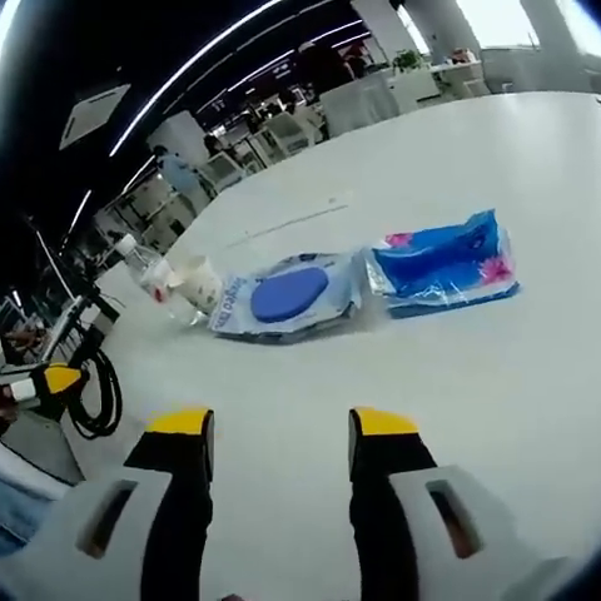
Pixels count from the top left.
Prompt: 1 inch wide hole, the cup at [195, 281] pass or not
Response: no

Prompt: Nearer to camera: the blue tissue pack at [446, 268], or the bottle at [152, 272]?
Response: the blue tissue pack

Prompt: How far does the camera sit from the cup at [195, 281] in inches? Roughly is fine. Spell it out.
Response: thirteen inches

